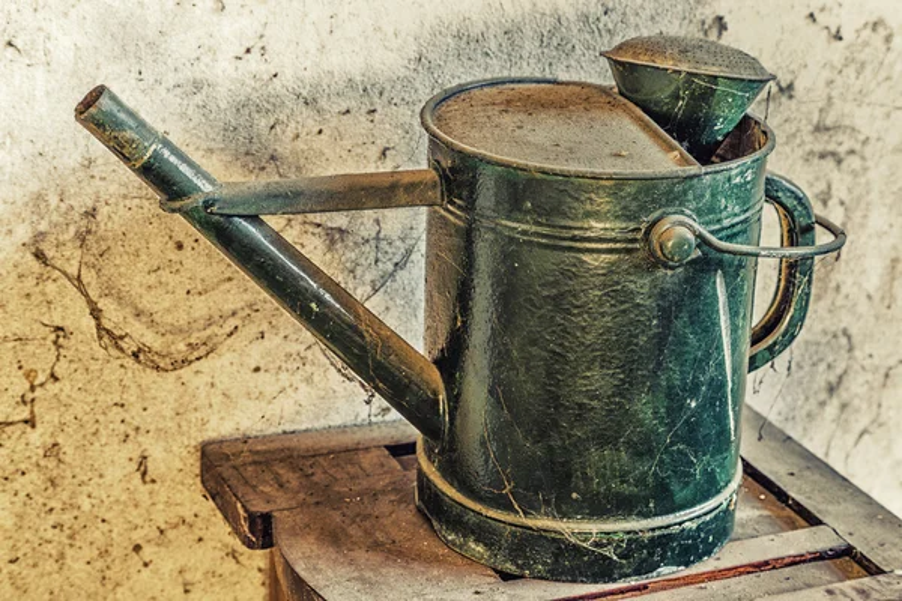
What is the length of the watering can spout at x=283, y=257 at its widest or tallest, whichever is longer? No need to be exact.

1 foot

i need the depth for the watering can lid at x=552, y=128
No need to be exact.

4 feet

